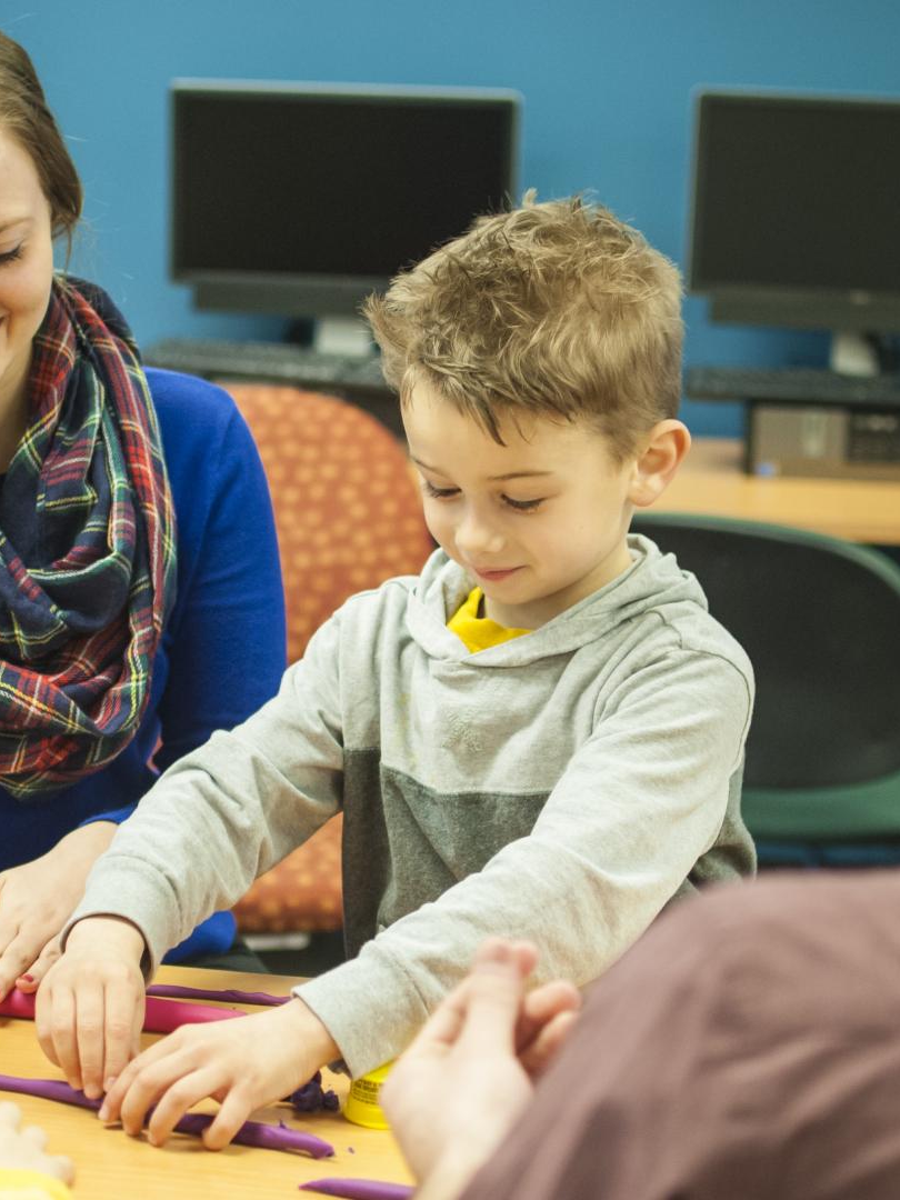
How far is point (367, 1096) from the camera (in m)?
1.021
